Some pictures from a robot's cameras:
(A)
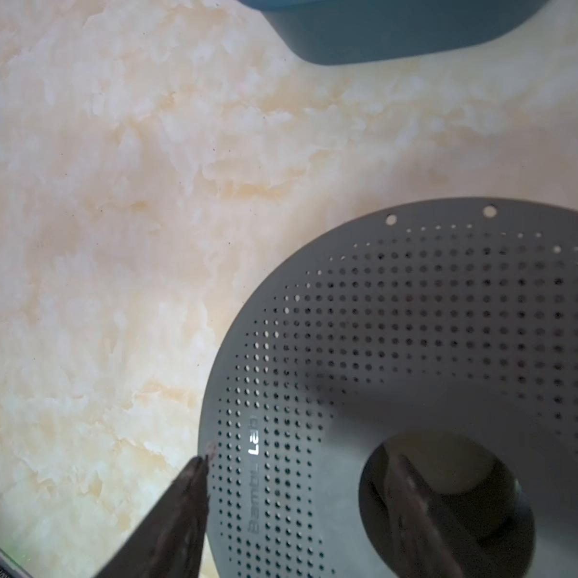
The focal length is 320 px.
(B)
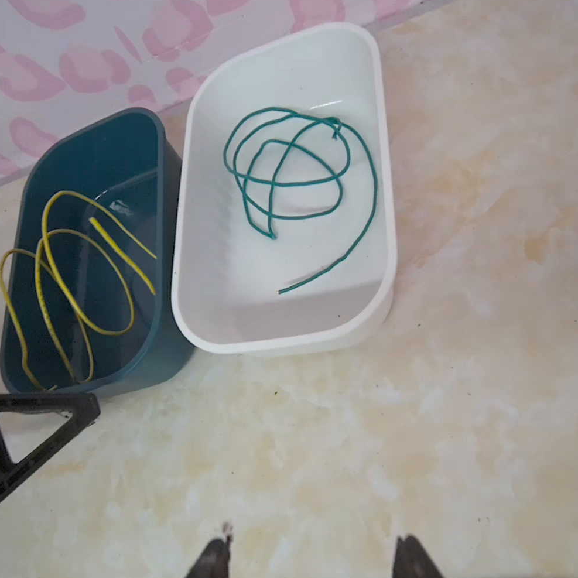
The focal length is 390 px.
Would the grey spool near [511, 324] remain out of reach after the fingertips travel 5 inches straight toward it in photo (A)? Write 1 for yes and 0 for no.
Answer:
0
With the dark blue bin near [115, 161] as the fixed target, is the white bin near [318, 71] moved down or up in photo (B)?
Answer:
Down.
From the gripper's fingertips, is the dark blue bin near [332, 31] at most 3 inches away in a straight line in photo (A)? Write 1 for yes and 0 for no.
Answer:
0
